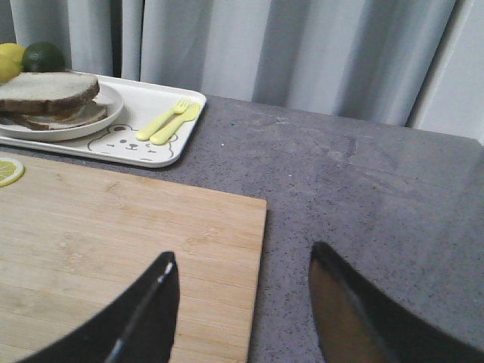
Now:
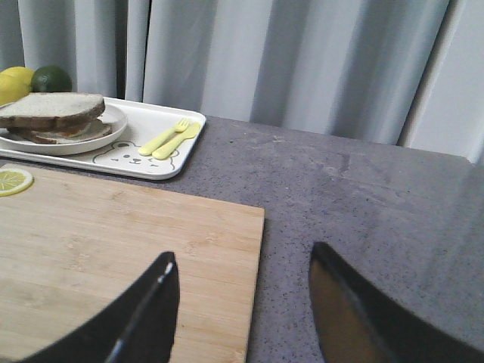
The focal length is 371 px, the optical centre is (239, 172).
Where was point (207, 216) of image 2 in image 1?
[207, 210]
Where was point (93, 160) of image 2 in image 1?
[88, 146]
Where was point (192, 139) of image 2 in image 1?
[192, 122]
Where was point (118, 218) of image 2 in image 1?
[113, 212]
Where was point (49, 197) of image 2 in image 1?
[41, 189]
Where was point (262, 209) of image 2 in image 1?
[263, 201]
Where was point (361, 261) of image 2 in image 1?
[367, 257]
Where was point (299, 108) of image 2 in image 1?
[304, 87]
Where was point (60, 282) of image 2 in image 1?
[52, 285]
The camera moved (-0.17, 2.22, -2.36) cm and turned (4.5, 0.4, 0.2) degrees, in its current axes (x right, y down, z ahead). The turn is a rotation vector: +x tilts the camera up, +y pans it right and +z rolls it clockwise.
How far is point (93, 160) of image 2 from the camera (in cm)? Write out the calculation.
Match in image 1: (88, 146)
Lens distortion: small
With the camera's turn undone = (88, 146) rotated by (-4.5, -0.4, -0.2) degrees = (85, 176)
Shift in y = 176 - 160 = 16 px
Pixels from centre = 176 - 172 = 4 px
Depth = (focal length * move down - pixels from centre * move ahead) / shift = (371 * 2.22 - 4 * (-2.36)) / 16 = (823.62 - (-9.44)) / 16 = 833.06 / 16 = 52.1 cm
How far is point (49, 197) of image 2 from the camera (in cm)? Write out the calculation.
Match in image 1: (41, 189)
Lens distortion: small
With the camera's turn undone = (41, 189) rotated by (-4.5, -0.4, -0.2) degrees = (36, 219)
Shift in y = 219 - 197 = 22 px
Pixels from centre = 219 - 172 = 47 px
Depth = (focal length * move down - pixels from centre * move ahead) / shift = (371 * 2.22 - 47 * (-2.36)) / 22 = (823.62 - (-110.92)) / 22 = 934.54 / 22 = 42.5 cm
